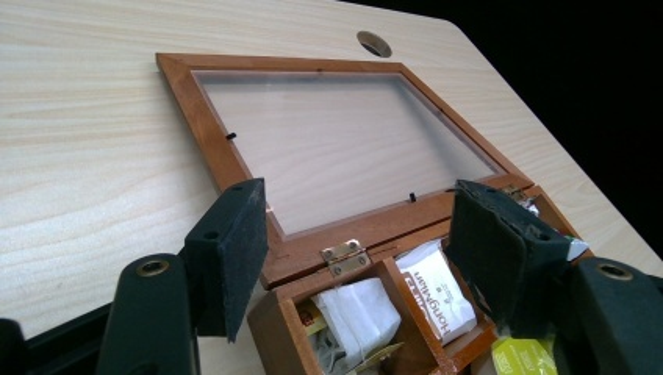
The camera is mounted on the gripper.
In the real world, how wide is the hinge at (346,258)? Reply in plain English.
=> The hinge at (346,258): about 0.6 in.
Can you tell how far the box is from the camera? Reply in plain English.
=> 11.9 in.
